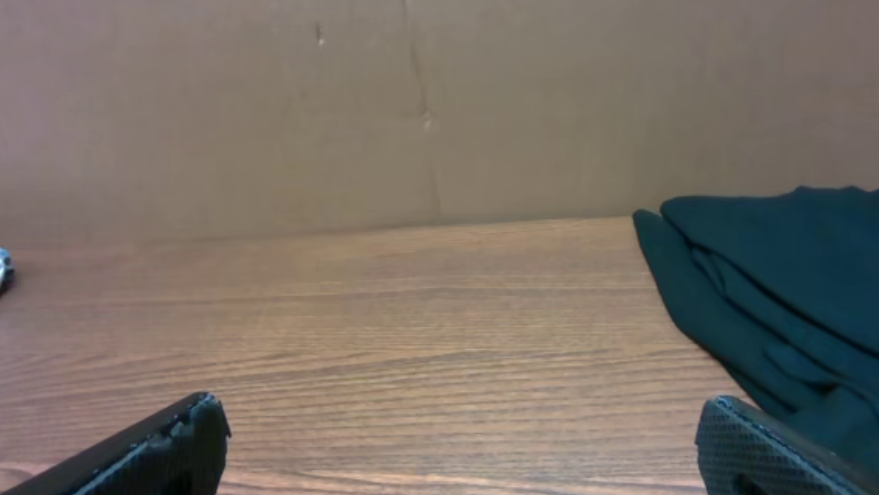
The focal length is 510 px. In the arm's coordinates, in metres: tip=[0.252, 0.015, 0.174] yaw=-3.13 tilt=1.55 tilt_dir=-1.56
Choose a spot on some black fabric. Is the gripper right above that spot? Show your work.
Black fabric: pixel (809, 277)
Where the gripper would land: below the image
Error right in the image ≈ 0.270 m
Error up in the image ≈ 0.289 m
Image right, in the arm's axes = (cos(yaw), sin(yaw)) = (cos(-3.13), sin(-3.13)) = (-1.000, -0.012)
Image up, in the arm's axes = (-sin(yaw), cos(yaw)) = (0.012, -1.000)
Move = error right × image right + error up × image up = 0.270 × (-1.000, -0.012) + 0.289 × (0.012, -1.000) = (-0.267, -0.292) m
New position = tip + move = (0.252, 0.015) + (-0.267, -0.292) = (-0.015, -0.277) m
Length of the move = √((-0.267)² + (-0.292)²) = 0.396 m
Lined up (within 0.02 m)? 0.396 ≥ 0.02, so no
